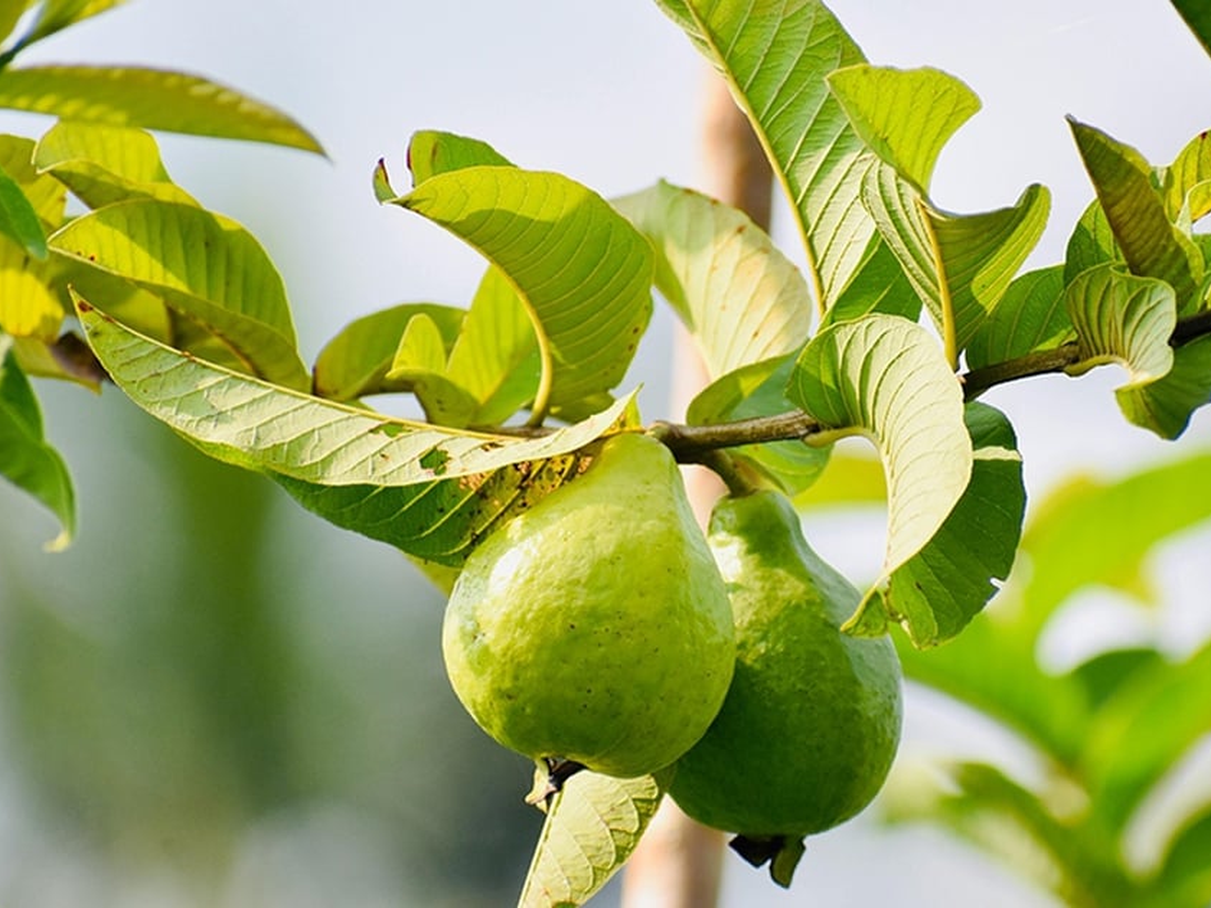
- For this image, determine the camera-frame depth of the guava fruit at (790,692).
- ~59.1 cm
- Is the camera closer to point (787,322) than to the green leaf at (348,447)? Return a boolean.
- False
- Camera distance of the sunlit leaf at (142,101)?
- ~56.1 cm
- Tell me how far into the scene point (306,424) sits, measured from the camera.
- ~55.6 cm
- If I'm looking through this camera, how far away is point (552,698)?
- ~54.6 cm
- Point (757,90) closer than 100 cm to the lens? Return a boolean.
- True
